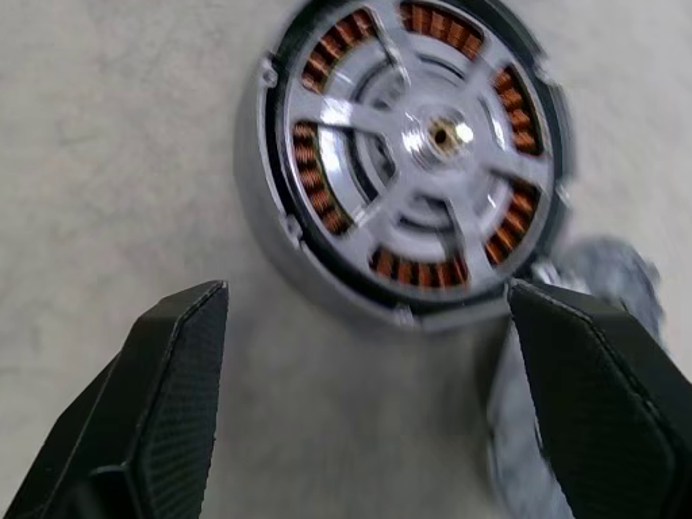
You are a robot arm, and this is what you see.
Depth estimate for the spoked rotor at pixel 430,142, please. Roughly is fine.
137 mm or so.
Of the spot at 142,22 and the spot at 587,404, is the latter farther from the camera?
No
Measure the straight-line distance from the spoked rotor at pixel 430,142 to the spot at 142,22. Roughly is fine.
approx 79 mm
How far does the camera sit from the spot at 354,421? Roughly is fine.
It's about 143 mm away.
